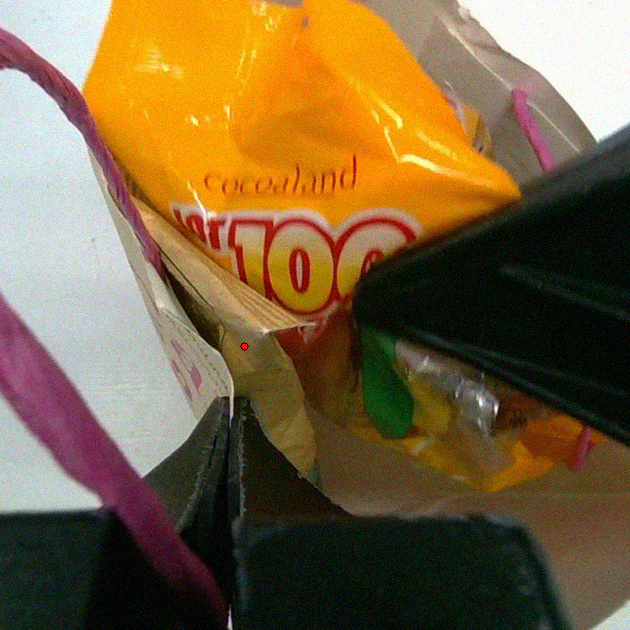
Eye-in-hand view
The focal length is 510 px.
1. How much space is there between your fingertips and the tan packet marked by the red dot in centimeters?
Around 2.4 centimetres to the tan packet marked by the red dot.
